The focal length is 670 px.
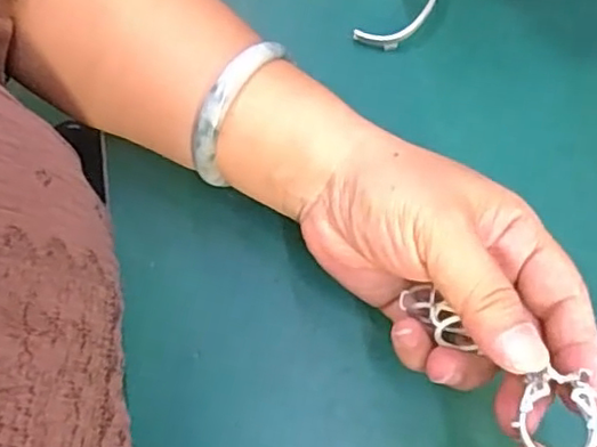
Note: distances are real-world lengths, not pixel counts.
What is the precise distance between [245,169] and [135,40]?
0.071 m

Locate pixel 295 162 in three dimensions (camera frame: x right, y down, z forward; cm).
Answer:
(-0.1, -2.4, 26.5)

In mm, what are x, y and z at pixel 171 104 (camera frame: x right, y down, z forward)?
(-54, -51, 282)

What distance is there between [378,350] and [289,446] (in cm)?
5.6

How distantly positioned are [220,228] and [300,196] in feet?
0.217

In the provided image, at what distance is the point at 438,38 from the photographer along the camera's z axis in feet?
1.181

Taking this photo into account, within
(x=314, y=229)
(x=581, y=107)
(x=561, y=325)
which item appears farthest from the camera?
(x=581, y=107)

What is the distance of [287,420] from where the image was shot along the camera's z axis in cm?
30.1

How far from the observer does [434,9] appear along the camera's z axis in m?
0.360

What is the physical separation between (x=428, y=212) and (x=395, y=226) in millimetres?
12

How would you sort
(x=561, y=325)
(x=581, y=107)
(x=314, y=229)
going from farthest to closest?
(x=581, y=107), (x=314, y=229), (x=561, y=325)

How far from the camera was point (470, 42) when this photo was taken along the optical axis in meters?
0.361

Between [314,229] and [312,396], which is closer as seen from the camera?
[314,229]

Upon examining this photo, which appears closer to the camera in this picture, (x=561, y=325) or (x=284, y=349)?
(x=561, y=325)

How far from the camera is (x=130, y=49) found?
0.277 m

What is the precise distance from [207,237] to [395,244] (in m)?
0.112

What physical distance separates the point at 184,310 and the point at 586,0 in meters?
0.278

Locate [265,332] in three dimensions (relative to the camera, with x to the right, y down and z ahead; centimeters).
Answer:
(-1.5, 4.8, 30.9)

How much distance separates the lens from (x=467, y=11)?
366mm

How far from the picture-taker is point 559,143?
0.347 meters

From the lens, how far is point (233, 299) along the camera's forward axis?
31.3 centimetres

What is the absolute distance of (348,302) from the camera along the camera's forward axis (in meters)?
0.314
